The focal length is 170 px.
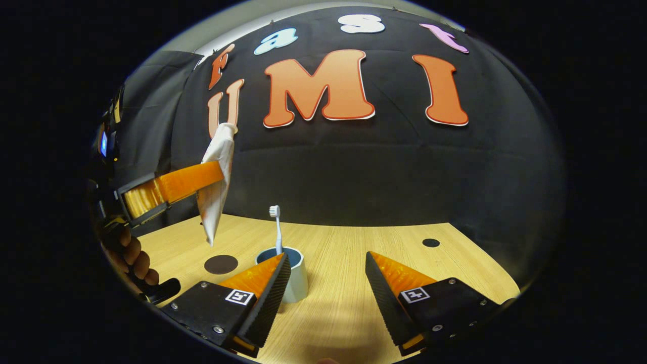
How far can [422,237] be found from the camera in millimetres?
426

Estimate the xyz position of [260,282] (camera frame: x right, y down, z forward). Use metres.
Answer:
(-0.045, 0.078, 0.089)

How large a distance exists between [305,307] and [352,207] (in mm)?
393

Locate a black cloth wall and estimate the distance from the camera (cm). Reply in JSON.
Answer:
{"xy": [384, 177], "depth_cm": 48.0}

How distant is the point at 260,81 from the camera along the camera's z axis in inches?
19.42

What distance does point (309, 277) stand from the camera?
12.09 inches

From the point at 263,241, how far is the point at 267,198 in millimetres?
218

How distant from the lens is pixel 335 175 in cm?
52.3

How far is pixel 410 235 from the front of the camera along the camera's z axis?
0.45 m

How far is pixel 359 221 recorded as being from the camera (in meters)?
0.56

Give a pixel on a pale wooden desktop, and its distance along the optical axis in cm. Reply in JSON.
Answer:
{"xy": [349, 303], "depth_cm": 21.9}

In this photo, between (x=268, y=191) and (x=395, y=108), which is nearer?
(x=395, y=108)

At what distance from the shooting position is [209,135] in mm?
662

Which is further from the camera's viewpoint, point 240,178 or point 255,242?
point 240,178

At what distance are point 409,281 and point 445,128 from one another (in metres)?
0.50

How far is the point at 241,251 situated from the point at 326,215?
1.074 feet

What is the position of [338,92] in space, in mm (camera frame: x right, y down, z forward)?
(45, -329, 424)

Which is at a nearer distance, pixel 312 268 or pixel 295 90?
pixel 312 268

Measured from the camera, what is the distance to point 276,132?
1.749 feet
